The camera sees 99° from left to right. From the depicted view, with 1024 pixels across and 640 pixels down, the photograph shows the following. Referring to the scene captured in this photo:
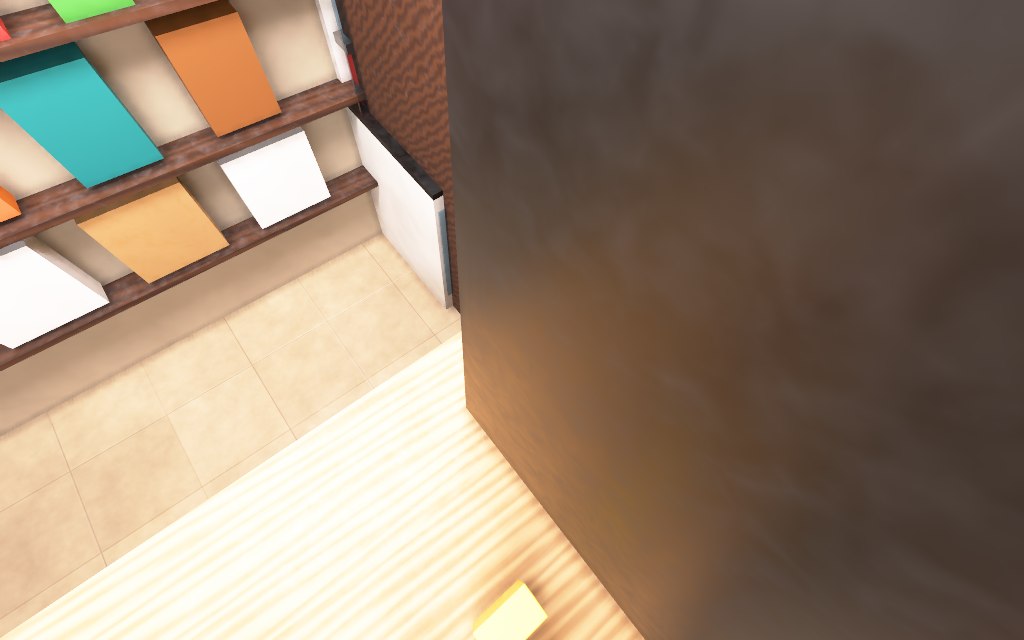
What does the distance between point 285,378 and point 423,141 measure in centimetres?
152.0

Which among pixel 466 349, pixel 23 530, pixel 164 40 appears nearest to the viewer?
pixel 466 349

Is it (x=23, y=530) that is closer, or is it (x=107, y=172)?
(x=107, y=172)

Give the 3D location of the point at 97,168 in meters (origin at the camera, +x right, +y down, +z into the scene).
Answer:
(-1.438, -0.525, 1.532)

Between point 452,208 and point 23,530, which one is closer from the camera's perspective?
point 452,208

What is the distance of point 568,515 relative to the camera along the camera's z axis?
1079mm

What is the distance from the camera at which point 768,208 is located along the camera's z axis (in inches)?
9.39

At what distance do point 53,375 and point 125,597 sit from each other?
1626 mm

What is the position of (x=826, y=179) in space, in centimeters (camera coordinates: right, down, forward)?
(14.8, -6.6, 20.8)

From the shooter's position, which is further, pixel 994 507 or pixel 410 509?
pixel 410 509

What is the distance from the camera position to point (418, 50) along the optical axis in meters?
1.37

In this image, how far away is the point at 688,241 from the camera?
0.971 feet

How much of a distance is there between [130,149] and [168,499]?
5.191ft

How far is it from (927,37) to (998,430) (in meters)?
0.18

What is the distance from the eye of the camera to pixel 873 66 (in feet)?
0.56

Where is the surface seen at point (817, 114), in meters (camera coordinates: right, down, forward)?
(0.136, -0.091, 0.196)

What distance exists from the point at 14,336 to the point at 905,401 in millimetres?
2649

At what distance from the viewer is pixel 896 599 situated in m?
0.33

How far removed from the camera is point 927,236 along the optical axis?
0.619ft

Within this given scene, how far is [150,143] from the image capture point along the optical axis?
1.58 metres

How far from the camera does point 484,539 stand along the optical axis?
4.102 ft

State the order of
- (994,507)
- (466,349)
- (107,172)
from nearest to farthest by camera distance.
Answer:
(994,507) → (466,349) → (107,172)

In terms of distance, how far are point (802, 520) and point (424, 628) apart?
43.70 inches
